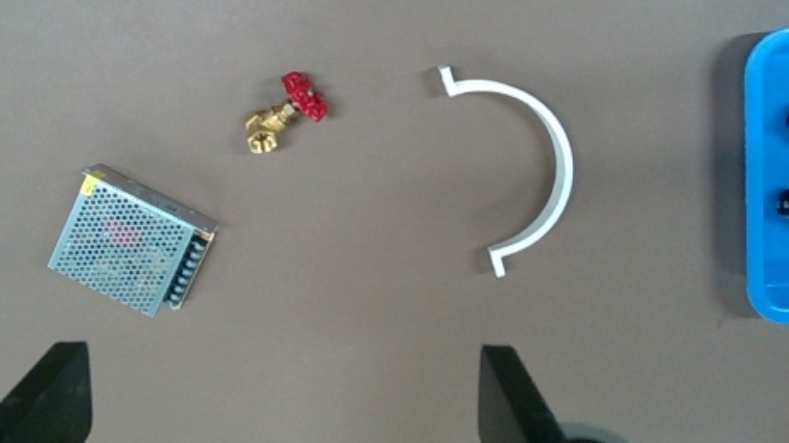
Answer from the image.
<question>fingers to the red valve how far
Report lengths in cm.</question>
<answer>Around 41.1 centimeters</answer>
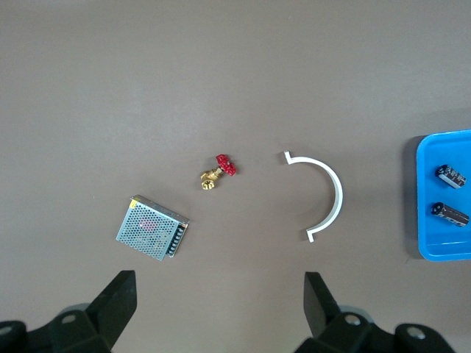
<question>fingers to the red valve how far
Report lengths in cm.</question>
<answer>Around 41.4 centimeters</answer>
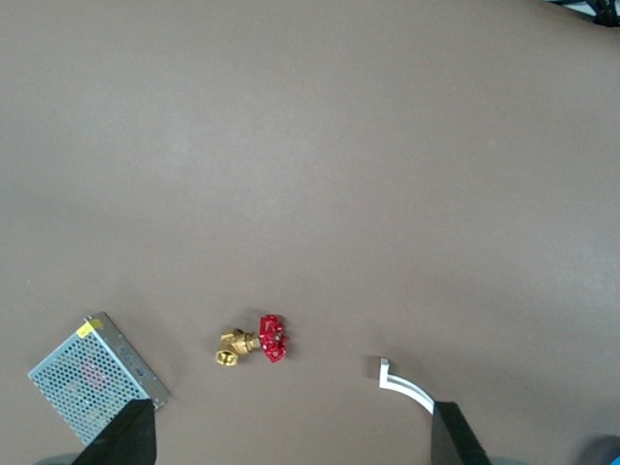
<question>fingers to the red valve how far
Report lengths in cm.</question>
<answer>Around 33.8 centimeters</answer>
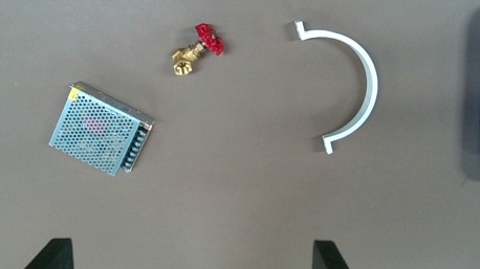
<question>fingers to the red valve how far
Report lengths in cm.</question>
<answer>Around 41.2 centimeters</answer>
